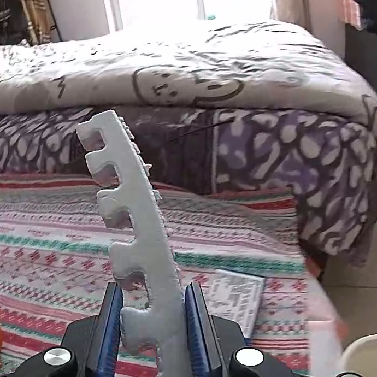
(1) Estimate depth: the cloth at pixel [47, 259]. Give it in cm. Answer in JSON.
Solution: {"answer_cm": 41.5}
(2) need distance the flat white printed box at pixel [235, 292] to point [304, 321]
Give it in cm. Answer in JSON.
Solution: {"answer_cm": 8.0}
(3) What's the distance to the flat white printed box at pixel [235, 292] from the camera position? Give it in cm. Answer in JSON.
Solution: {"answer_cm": 33.5}
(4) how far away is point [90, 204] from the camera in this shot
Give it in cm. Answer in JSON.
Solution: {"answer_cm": 51.6}
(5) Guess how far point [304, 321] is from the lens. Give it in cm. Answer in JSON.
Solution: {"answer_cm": 31.2}
